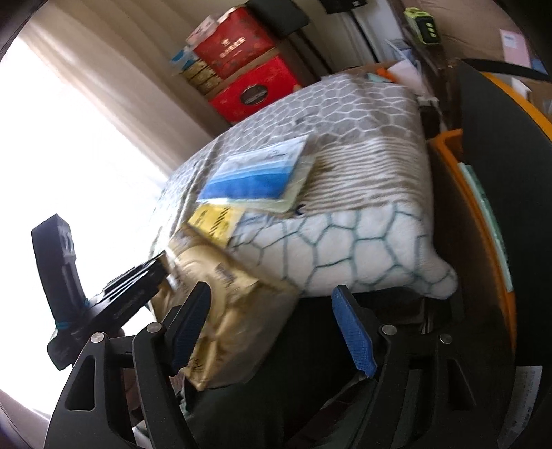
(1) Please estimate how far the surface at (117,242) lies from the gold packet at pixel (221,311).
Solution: about 724mm
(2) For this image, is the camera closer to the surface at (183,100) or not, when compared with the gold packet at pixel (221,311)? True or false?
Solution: false
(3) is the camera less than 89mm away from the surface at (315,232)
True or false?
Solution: false
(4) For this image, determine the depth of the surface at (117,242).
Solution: about 622mm
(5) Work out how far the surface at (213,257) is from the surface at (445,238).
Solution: about 230mm
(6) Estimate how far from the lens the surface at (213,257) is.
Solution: about 150mm
